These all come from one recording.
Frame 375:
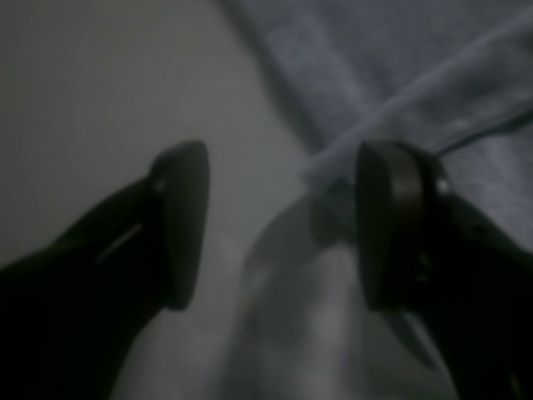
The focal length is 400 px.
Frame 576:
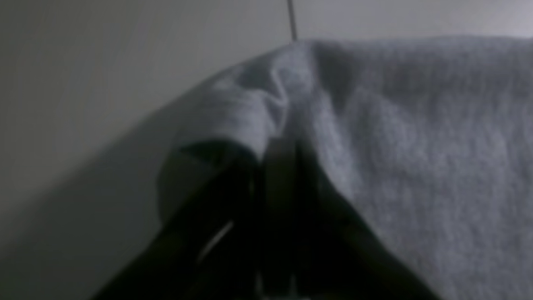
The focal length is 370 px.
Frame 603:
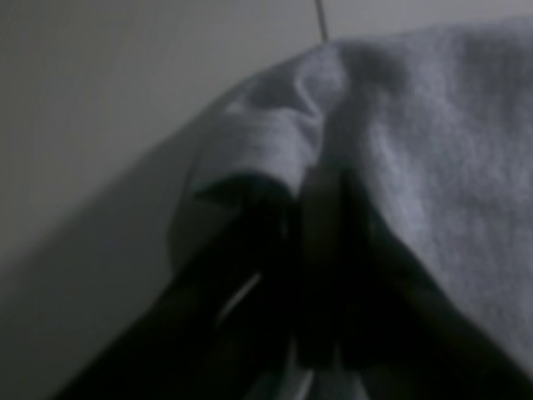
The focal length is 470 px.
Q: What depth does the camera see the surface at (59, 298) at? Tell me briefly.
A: It's 0.114 m away.
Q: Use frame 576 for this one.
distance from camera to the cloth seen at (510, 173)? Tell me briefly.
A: Depth: 0.131 m.
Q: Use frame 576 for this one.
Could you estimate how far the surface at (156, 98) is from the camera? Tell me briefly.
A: It's roughly 0.115 m from the lens.
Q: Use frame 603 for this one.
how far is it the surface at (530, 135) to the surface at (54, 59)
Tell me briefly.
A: Around 0.120 m.
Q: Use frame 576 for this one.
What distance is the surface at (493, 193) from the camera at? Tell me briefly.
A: Approximately 0.128 m.
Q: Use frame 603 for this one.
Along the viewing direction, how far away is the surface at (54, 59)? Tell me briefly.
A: Close to 0.118 m.
